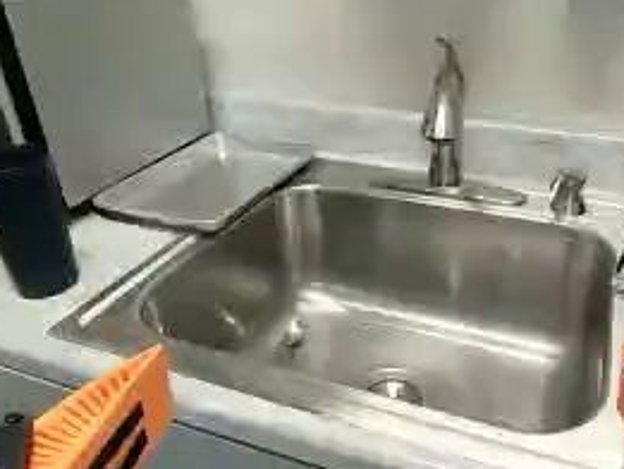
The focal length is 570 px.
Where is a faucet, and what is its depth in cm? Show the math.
Location: (445, 108)
Endpoints: (439, 187), (447, 37)
Span in pixels = √((447 − 439)² + (187 − 37)²) = 150 px
Actual span ≈ 22.1 cm
Distance = focal length × actual span ÷ span in pixels = 570 × 22.1 ÷ 150 = 84.0 cm
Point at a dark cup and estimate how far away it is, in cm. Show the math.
Location: (15, 187)
Endpoints: (0, 152), (59, 290)
Span in pixels = √((59 − 0)² + (290 − 152)²) = 150 px
Actual span ≈ 17.0 cm
Distance = focal length × actual span ÷ span in pixels = 570 × 17.0 ÷ 150 = 64.6 cm
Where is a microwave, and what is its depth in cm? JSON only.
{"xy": [84, 68], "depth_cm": 78.2}
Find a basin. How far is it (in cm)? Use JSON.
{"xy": [445, 307], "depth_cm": 90.6}
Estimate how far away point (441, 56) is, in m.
0.916
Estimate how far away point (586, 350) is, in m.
0.640
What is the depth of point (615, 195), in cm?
87.0
